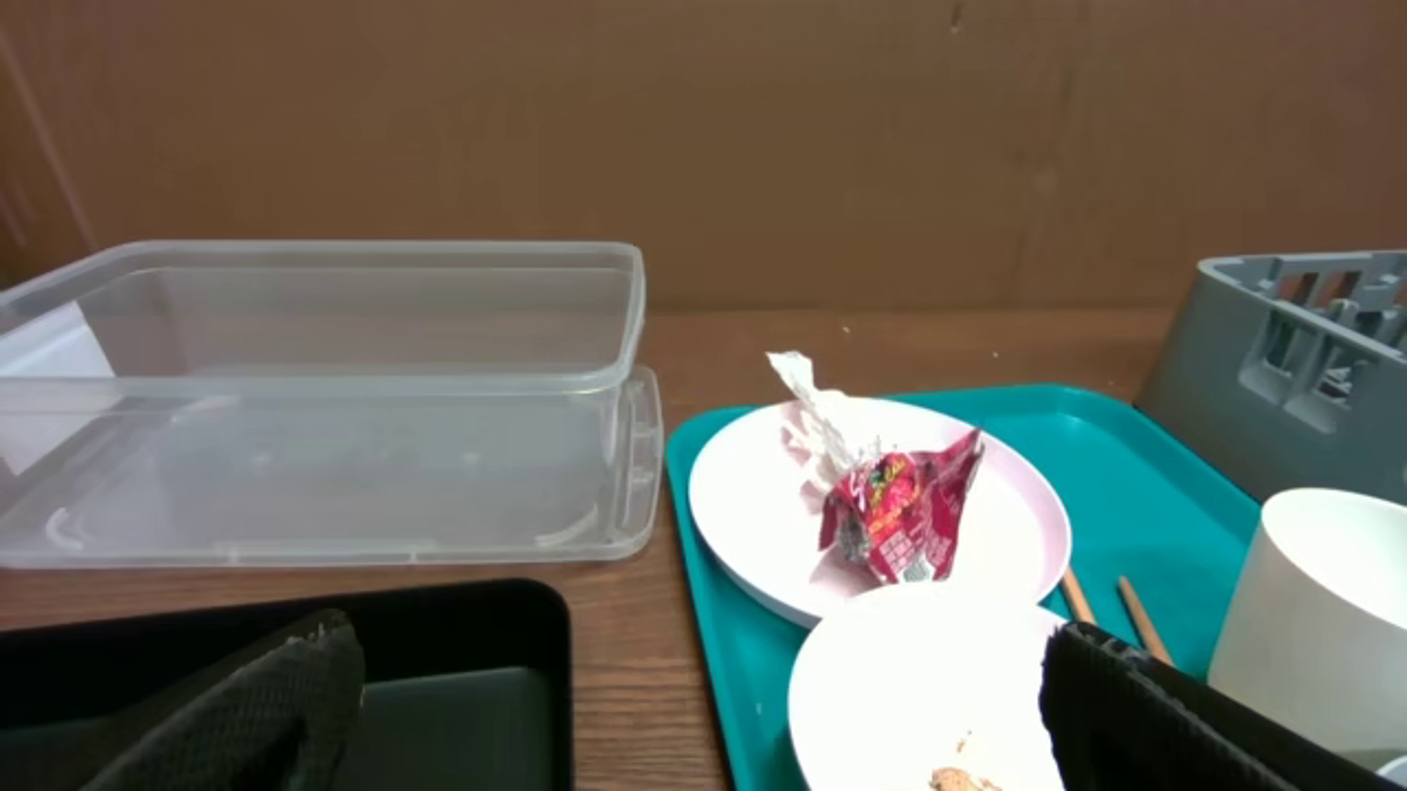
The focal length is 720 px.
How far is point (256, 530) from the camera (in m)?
0.328
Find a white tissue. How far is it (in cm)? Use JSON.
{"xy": [827, 436], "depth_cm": 39.8}
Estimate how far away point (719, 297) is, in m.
0.614
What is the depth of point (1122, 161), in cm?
57.4
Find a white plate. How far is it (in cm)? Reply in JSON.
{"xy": [755, 508], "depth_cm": 37.2}
